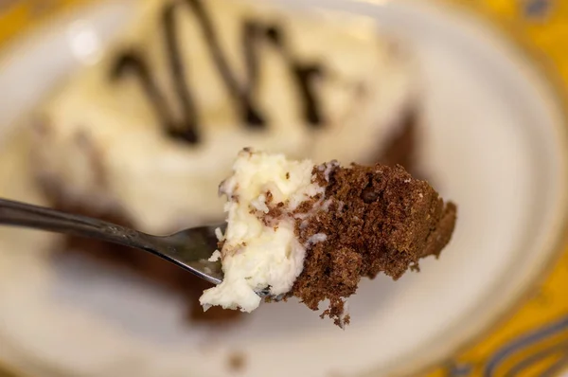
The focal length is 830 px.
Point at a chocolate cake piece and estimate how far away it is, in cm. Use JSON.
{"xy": [368, 231], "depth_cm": 16.0}
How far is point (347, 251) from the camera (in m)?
0.16
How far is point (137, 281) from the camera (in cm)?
23.7
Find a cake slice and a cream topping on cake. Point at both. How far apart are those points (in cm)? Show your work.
Cake slice: at (321, 230), depth ≈ 16.1 cm
Cream topping on cake: at (262, 228), depth ≈ 16.1 cm
Difference across the image ≈ 1.1 cm
Depth difference = 16.1 − 16.1 = 0.0 cm
Straight-line distance = √(difference across the image² + depth difference²) = √(1.1² + 0.0²) = 1.1 cm
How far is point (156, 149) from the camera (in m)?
0.23
